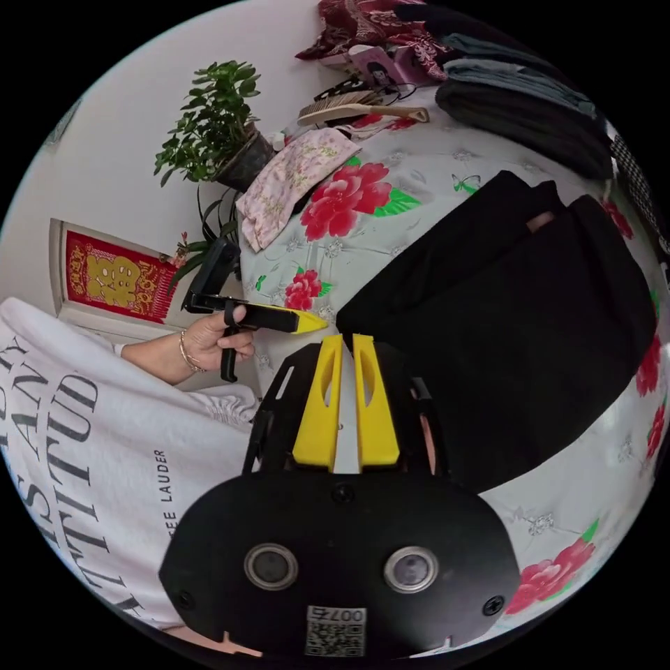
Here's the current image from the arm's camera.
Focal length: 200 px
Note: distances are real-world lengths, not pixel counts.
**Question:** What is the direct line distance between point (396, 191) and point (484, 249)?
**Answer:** Just about 7.4 inches.

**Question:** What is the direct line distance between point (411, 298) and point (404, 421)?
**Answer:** Just about 7.0 inches.

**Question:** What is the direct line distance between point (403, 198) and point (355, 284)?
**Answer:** Just about 6.5 inches.

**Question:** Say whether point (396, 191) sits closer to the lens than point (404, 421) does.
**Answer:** No

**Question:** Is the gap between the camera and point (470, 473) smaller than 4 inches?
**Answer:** No

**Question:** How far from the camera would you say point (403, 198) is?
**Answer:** That's 9.8 inches.

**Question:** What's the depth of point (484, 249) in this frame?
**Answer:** Roughly 6.4 inches from the viewpoint.

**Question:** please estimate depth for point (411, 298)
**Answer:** Looks like 8.5 inches.

